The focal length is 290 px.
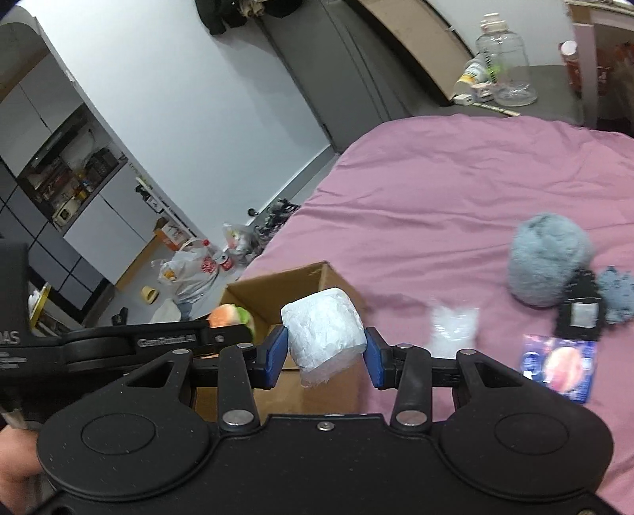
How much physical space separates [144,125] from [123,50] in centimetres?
40.8

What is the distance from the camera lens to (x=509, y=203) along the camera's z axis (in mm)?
334

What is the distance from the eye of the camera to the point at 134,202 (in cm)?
204.6

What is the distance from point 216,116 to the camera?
1236mm

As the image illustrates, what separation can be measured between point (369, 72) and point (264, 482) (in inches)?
55.25

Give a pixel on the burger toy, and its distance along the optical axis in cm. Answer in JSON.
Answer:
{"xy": [230, 315], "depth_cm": 20.4}

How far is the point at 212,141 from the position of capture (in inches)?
49.72

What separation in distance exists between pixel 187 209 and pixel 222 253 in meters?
0.28

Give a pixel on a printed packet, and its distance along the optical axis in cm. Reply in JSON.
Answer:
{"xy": [563, 365], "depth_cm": 16.9}

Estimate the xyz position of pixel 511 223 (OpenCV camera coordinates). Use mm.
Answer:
(230, -47, 314)

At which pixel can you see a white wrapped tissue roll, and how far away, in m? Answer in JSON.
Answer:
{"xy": [322, 329], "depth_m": 0.131}

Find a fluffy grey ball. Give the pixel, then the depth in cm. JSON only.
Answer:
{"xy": [549, 257], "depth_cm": 20.0}

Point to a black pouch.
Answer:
[580,313]

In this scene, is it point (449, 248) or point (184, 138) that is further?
point (184, 138)

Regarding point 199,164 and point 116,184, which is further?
point 116,184

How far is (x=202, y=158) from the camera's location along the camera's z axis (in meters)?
1.26

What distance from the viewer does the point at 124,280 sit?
2126 millimetres

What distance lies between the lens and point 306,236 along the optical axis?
1.662 feet

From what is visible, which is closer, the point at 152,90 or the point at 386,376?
the point at 386,376

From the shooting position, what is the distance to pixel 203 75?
111.6 centimetres

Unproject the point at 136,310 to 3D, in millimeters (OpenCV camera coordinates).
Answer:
(-1325, 341, 1743)

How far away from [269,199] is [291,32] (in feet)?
3.00

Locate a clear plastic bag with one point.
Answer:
(454, 327)
